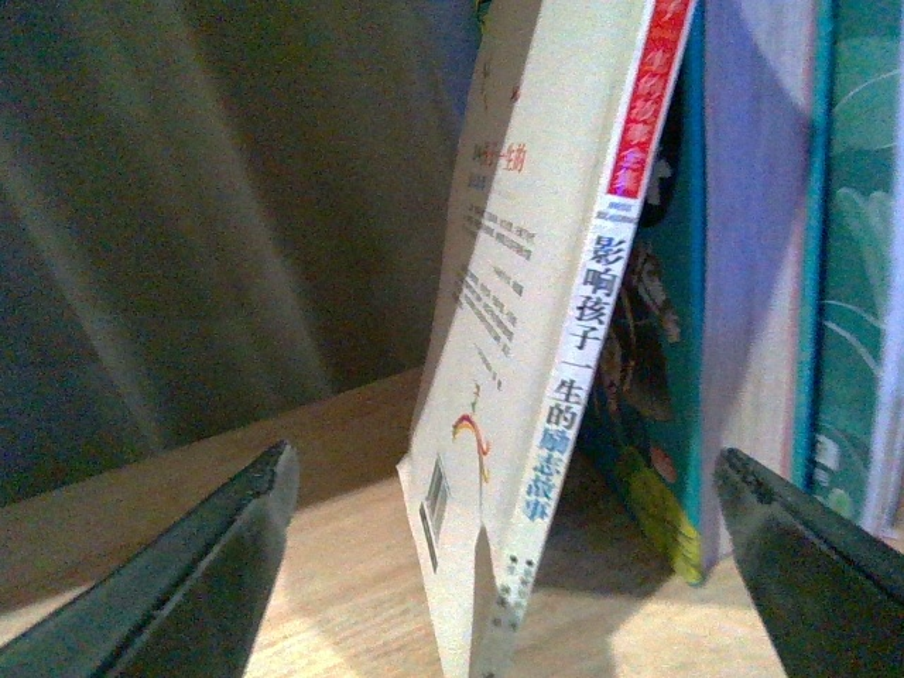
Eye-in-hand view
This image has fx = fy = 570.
Operator: Would a sideways shift to the camera's left take the gripper away from or toward the teal book at column 664, row 355?
Robot: Away from
Operator: To protect a centred gripper from the teal book at column 664, row 355, on which side should a bumper pad go, left or right?
Robot: Right
